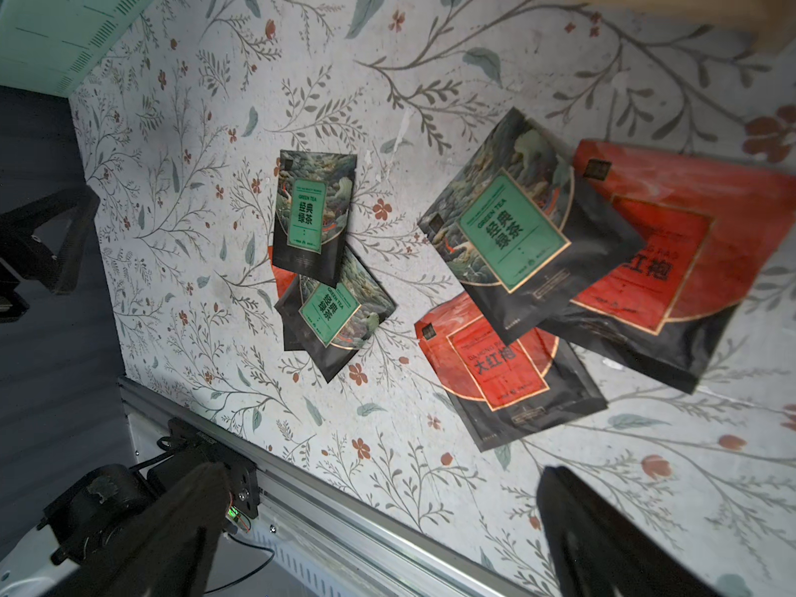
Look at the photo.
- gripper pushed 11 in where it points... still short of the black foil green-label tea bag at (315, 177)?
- no
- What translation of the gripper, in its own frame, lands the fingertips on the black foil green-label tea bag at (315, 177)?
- You'd move 5.6 cm to the left, 4.7 cm up and 20.2 cm forward.
